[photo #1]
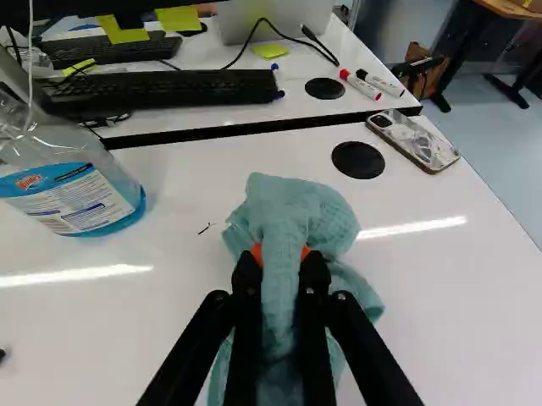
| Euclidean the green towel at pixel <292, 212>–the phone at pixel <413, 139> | 34.6 cm |
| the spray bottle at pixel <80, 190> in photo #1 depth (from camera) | 20.5 cm |
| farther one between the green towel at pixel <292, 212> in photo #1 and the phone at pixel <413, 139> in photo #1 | the phone |
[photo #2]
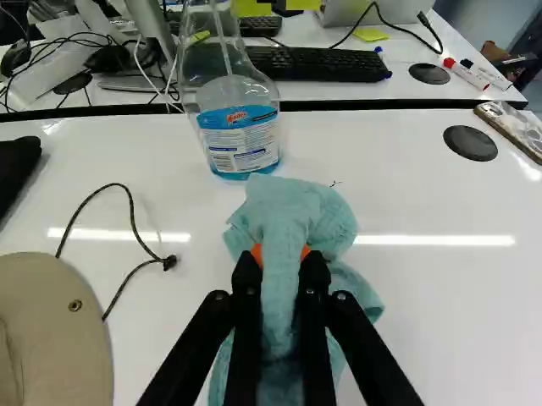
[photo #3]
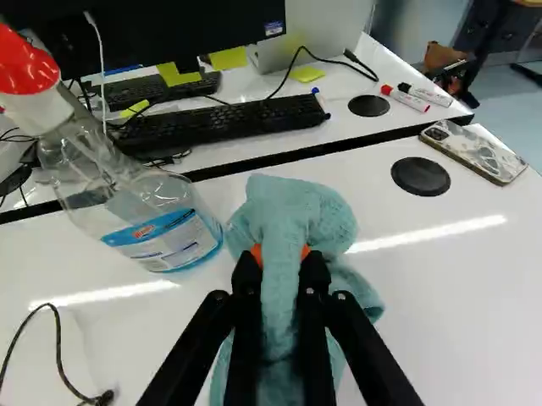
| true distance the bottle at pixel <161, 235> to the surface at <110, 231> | 4.3 cm |
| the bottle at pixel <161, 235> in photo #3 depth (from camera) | 21.2 cm |
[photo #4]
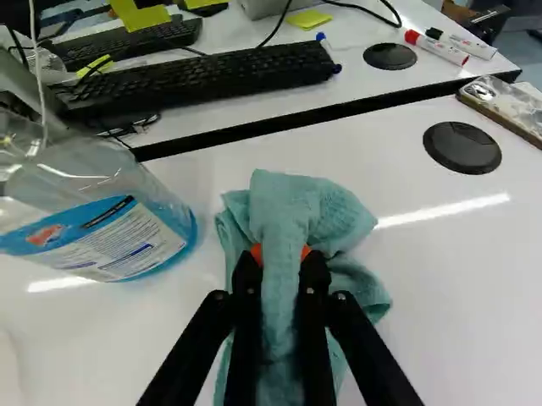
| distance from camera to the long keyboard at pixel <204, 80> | 31.5 cm |
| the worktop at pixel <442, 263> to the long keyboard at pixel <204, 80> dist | 39.3 cm |
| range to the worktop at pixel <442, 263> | 19.0 cm |
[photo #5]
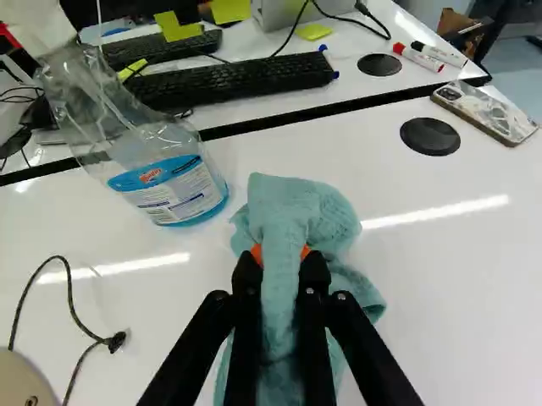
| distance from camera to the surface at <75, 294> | 25.0 cm |
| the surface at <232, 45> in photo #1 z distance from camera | 56.5 cm |
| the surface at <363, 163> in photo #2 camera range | 33.1 cm |
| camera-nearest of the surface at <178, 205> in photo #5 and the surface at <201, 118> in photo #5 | the surface at <178, 205> in photo #5 |
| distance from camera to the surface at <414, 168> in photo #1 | 34.0 cm |
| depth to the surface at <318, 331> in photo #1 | 10.3 cm |
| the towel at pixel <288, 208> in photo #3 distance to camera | 14.6 cm |
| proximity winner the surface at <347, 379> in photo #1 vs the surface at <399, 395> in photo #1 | the surface at <399, 395> in photo #1 |
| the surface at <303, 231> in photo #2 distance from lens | 13.5 cm |
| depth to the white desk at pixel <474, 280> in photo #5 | 22.2 cm |
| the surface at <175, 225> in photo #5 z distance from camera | 27.9 cm |
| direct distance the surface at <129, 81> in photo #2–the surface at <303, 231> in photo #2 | 51.8 cm |
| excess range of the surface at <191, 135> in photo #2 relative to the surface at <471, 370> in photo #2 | 16.7 cm |
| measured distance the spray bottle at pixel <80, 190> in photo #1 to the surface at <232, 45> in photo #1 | 57.7 cm |
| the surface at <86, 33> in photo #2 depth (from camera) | 41.0 cm |
